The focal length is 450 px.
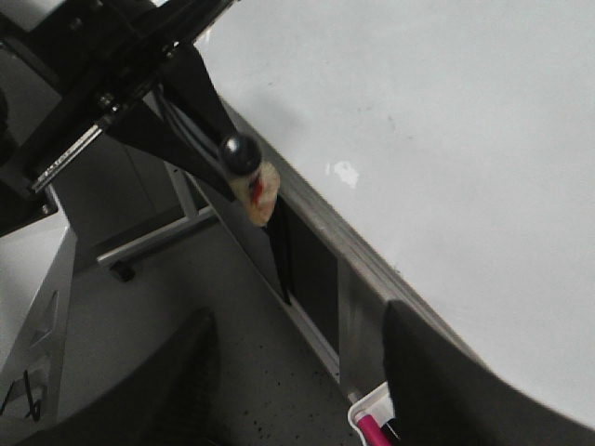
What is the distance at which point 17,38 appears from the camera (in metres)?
0.198

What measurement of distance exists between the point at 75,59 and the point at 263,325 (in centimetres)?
113.7

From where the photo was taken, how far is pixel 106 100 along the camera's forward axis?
21.6 centimetres

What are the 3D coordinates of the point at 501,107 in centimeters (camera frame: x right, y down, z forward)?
(11.4, -6.0, 26.1)

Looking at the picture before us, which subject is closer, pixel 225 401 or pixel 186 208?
pixel 225 401

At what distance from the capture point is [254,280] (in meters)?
1.380

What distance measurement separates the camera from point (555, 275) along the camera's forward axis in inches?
9.05

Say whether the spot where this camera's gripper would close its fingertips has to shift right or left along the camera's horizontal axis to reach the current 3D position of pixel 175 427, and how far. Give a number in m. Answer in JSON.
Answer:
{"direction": "left", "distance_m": 0.022}

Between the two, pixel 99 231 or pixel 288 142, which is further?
pixel 99 231

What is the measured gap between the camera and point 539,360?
0.748 feet

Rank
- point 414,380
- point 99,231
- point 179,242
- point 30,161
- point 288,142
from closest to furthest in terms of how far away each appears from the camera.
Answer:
1. point 414,380
2. point 30,161
3. point 288,142
4. point 99,231
5. point 179,242

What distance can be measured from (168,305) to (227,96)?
1.057 meters

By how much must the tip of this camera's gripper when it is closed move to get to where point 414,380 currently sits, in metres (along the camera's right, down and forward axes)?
(0.021, 0.001, -0.028)

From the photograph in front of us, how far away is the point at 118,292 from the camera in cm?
138.6

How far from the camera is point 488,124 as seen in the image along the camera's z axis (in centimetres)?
26.3

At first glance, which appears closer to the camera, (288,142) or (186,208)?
(288,142)

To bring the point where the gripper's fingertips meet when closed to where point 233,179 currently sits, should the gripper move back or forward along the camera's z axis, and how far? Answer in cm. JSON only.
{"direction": "forward", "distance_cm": 12.8}

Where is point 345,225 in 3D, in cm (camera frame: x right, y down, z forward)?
(2.9, 0.8, 30.2)

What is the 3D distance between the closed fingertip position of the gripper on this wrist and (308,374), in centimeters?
112.4

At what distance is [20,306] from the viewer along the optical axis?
465 mm

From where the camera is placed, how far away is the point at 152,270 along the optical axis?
1429mm

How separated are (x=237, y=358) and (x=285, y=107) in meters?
0.993

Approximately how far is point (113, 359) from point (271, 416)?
0.466 meters

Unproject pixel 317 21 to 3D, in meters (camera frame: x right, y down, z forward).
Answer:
(0.013, -0.152, 0.362)

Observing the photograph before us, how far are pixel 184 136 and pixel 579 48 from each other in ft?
0.696

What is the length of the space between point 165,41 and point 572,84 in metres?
0.209

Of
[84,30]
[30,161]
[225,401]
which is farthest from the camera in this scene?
[225,401]
